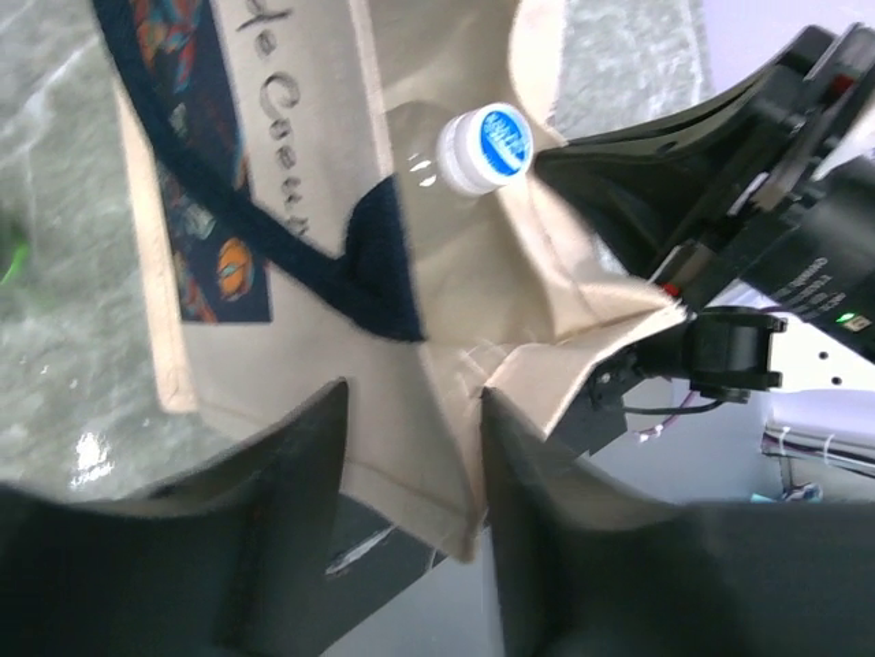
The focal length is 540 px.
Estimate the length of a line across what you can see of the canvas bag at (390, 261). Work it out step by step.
Actual span ≈ 25.2 cm
Opposite edges: (148, 302), (585, 229)
Span in pixels = √((585 - 148)² + (302 - 229)²) = 443 px
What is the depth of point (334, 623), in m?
0.391
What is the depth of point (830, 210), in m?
0.173
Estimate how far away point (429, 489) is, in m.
0.145
